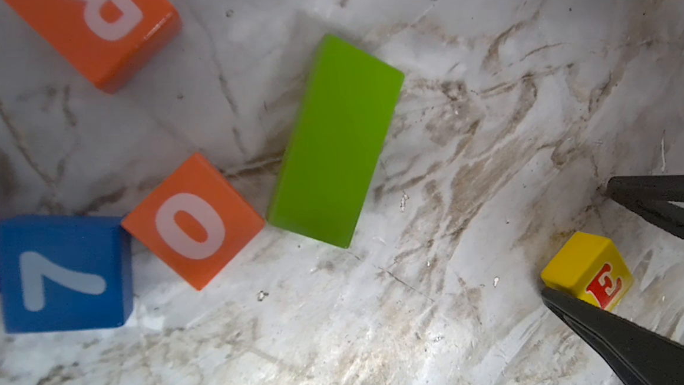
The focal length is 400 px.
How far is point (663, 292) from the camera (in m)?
0.223
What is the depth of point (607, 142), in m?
0.189
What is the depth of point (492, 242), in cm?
17.7
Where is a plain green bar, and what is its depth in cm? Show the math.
Location: (334, 141)
Endpoints: (294, 128), (379, 154)
Size in pixels = √((379 − 294)² + (154 − 128)²) = 89 px
Real size ≈ 2.9 cm
Distance from the camera = focal length × real size / size in pixels = 400 × 2.9 / 89 = 13.0 cm
